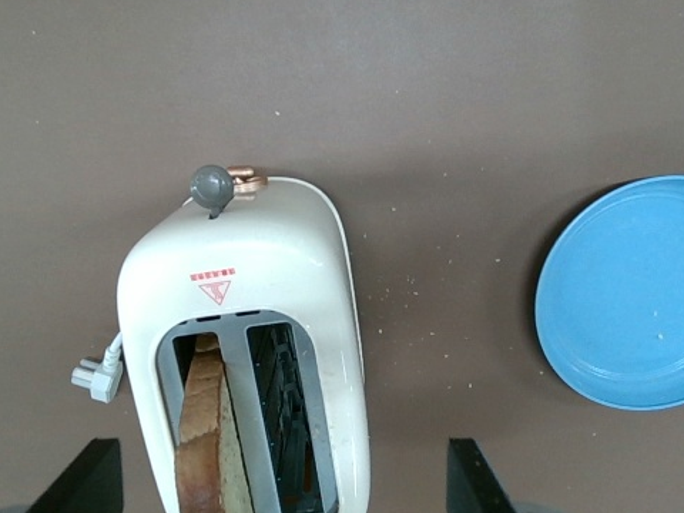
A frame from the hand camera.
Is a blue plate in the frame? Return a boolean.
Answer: true
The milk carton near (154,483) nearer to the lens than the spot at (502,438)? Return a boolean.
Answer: I don't see a milk carton.
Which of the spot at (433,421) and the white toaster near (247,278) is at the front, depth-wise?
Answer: the white toaster near (247,278)
